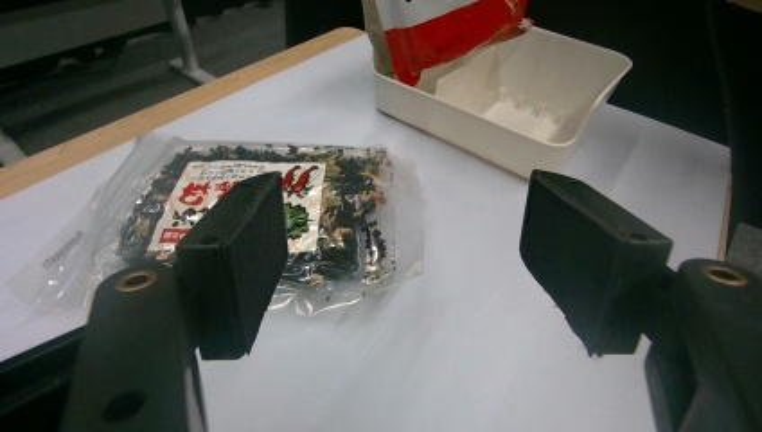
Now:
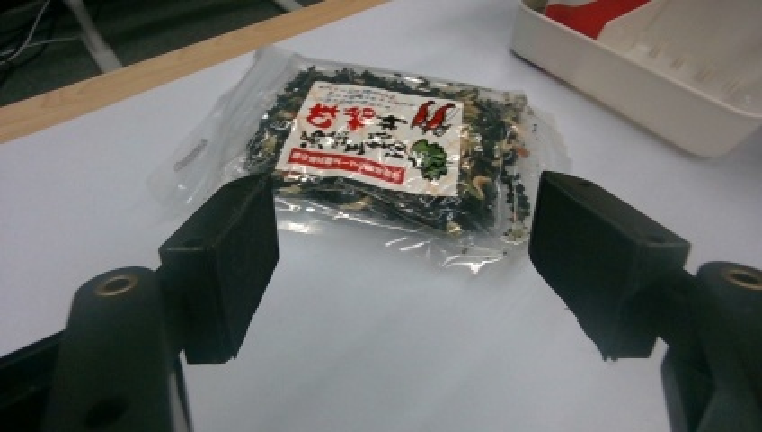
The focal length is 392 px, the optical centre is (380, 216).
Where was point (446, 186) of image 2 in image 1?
[307, 242]
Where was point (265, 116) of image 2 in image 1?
[138, 201]
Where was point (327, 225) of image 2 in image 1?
hidden
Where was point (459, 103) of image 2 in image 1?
[322, 164]
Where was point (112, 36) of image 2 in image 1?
[15, 127]
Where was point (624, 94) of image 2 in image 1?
[468, 137]
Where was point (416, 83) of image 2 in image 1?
[285, 151]
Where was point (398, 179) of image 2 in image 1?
hidden
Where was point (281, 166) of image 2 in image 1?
[153, 247]
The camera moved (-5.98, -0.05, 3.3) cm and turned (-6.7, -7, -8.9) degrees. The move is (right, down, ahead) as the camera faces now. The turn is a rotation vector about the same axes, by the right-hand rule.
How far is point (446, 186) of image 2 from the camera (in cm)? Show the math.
Same point in image 1: (307, 242)
Lens distortion: small
With the camera's turn undone = (307, 242) rotated by (6.7, 7, 8.9) degrees = (356, 188)
Shift in x = 356 - 446 = -90 px
Pixels from centre = 356 - 380 = -24 px
Depth = (focal length · move right - pixels from centre · move ahead) / shift = (392 · (-5.98) - (-24) · 3.3) / (-90) = (-2344.16 - (-79.2)) / (-90) = -2264.96 / (-90) = 25.2 cm
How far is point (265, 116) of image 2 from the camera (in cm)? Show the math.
Same point in image 1: (138, 201)
Lens distortion: small
With the camera's turn undone = (138, 201) rotated by (6.7, 7, 8.9) degrees = (205, 125)
Shift in x = 205 - 265 = -60 px
Pixels from centre = 205 - 380 = -175 px
Depth = (focal length · move right - pixels from centre · move ahead) / shift = (392 · (-5.98) - (-175) · 3.3) / (-60) = (-2344.16 - (-577.5)) / (-60) = -1766.66 / (-60) = 29.4 cm
